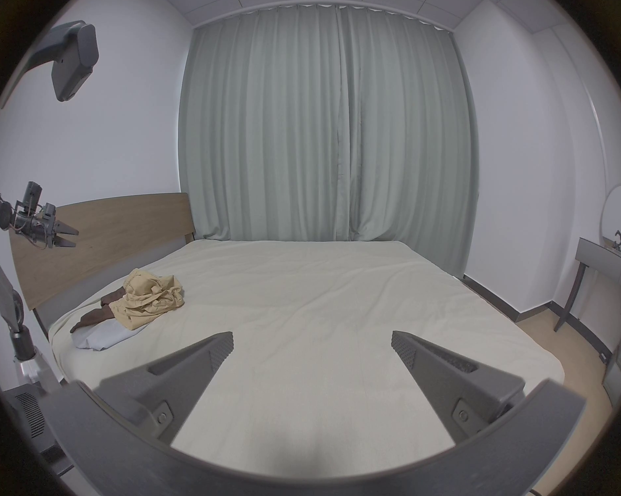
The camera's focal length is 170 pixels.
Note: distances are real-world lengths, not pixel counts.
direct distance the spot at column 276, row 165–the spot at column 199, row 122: 89.0 centimetres
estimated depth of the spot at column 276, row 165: 131.4 centimetres
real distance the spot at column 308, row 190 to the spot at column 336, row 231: 42.1 centimetres
